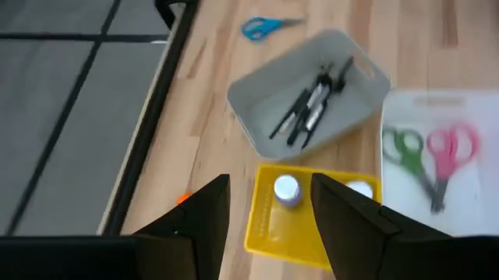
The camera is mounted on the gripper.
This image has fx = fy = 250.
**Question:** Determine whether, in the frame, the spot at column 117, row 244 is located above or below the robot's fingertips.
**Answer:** below

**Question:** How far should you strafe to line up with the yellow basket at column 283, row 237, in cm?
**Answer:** right: 3.5

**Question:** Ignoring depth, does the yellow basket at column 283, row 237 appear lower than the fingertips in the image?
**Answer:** yes

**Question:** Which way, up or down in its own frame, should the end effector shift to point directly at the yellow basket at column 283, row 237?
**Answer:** down

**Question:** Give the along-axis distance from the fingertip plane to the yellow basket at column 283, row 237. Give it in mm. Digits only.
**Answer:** 192

